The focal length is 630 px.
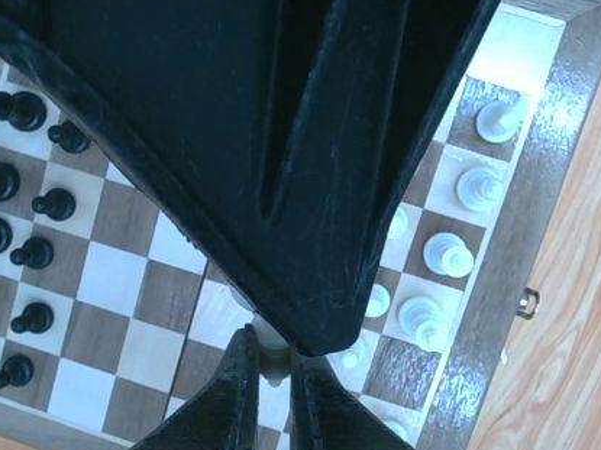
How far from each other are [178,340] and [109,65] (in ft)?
0.79

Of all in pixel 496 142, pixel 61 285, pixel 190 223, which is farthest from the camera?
pixel 61 285

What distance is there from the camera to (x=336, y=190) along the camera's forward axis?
0.10m

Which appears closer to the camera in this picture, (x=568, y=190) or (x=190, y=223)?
(x=190, y=223)

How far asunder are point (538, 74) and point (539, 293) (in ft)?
0.34

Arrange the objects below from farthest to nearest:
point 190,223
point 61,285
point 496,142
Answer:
point 61,285, point 496,142, point 190,223

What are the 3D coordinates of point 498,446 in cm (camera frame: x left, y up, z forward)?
(-10.2, -11.4, 31.7)

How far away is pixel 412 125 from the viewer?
0.10m

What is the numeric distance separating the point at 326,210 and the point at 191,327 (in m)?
0.21

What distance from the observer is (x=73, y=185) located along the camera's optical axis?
0.30 meters

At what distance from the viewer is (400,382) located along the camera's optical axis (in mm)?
294

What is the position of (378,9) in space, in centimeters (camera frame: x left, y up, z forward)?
(-1.1, 3.0, 9.1)

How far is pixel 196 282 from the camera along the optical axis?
0.30 meters

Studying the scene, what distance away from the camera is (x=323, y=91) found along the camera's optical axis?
0.09 meters

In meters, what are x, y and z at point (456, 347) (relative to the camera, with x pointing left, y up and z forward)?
(-0.073, -0.058, 0.291)

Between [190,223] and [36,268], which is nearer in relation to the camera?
[190,223]

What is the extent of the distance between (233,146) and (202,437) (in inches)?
1.58

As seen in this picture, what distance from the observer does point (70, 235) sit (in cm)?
30.1

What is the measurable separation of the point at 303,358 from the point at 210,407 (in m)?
0.03

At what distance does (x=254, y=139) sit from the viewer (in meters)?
0.09

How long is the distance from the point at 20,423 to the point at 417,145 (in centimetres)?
28.6

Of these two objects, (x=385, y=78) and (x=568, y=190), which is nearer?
(x=385, y=78)

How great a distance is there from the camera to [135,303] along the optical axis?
0.30 m
